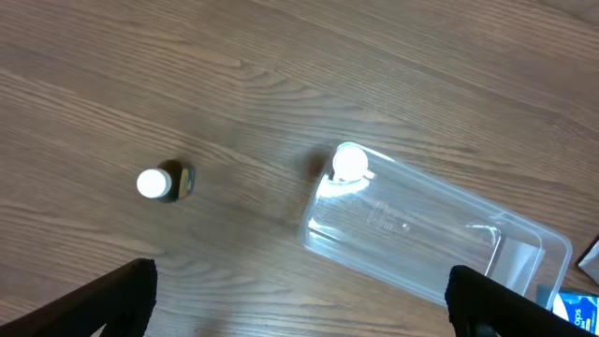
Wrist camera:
Q1. Camera view: the bottle left or right of the gripper? Tell me briefly.
A1. Left, that's it.

Q2. How far does the camera sit from the container near (x=396, y=223)? Tell me briefly.
A2. Estimated at 45.1cm.

Q3. Checking alignment with the container near (x=396, y=223): does the arm go left or right? Answer in a sentence.
A3. I'd say right.

Q4. How far must the jaws travel forward to reach the level of the bottle? Tell me briefly.
A4. 20.4cm along the approach axis.

